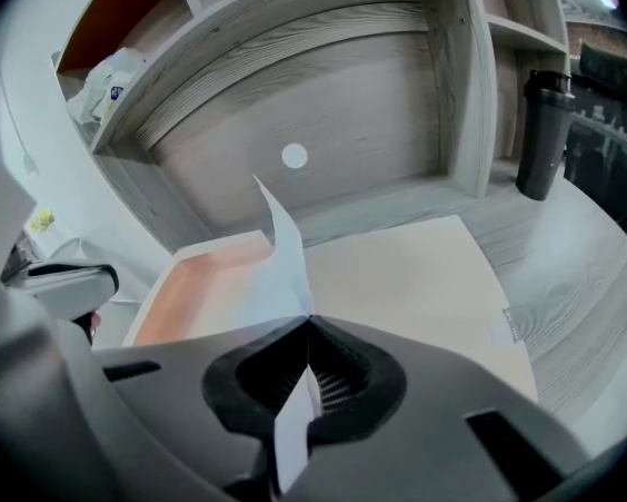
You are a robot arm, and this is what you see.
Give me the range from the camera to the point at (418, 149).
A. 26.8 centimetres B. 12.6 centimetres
A
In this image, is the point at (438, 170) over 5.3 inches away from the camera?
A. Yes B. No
A
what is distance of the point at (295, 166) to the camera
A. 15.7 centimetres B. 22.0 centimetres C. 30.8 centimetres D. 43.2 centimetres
C
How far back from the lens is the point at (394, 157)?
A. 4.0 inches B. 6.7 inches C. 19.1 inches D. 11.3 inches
D
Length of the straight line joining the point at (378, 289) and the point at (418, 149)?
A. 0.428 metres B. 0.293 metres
B
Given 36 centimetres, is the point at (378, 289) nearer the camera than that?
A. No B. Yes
B
